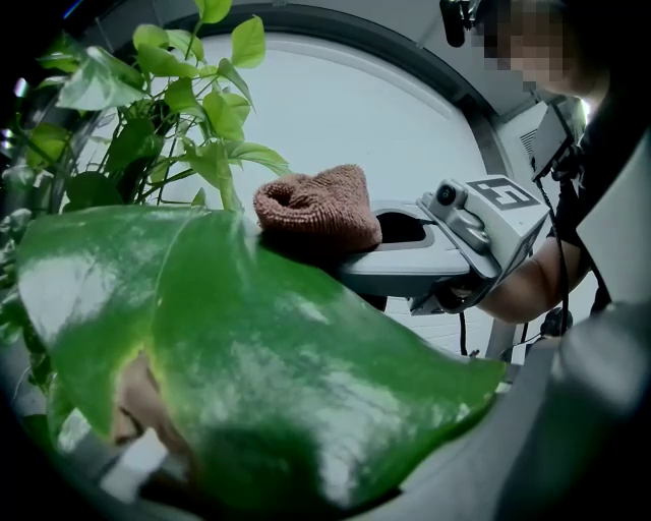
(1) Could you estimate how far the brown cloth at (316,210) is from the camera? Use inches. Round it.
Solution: About 2 inches.
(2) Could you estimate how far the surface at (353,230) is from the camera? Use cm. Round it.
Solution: About 7 centimetres.
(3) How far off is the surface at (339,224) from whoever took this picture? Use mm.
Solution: About 62 millimetres.
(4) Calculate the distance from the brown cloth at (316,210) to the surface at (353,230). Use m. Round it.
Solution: About 0.02 metres.
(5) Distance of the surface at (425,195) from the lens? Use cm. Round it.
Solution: About 13 centimetres.
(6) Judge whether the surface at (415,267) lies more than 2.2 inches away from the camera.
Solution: Yes.
